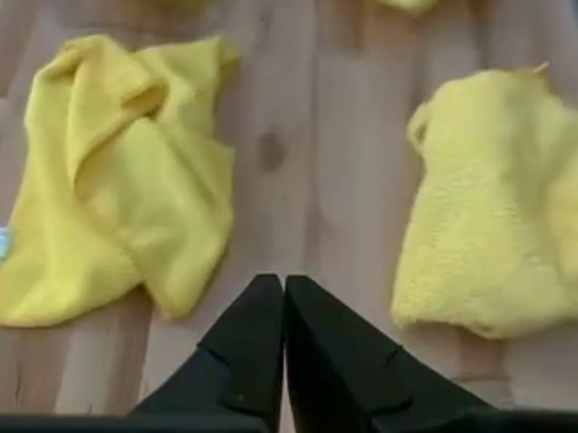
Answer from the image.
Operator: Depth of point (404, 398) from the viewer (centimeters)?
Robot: 6.4 centimeters, roughly.
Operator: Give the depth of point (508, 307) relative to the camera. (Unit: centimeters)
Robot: Looks like 31.0 centimeters.
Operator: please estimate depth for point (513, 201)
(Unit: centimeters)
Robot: Roughly 32.1 centimeters from the viewpoint.
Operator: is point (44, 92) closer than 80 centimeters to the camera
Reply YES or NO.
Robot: YES.
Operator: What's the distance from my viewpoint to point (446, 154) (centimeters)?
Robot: Its depth is about 35.5 centimeters.
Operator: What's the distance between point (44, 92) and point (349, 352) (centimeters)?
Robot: My estimate is 35.1 centimeters.
